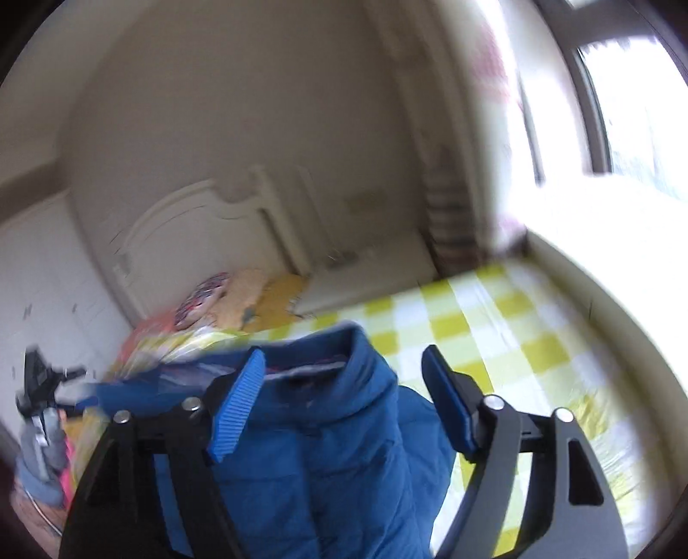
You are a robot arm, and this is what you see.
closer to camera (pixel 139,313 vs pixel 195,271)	Pixel 195,271.
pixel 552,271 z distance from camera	13.7 inches.
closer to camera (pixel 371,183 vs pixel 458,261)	Pixel 458,261.
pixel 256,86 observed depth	34.9 inches.
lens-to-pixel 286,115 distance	37.4 inches.
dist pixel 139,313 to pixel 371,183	74.9 inches.
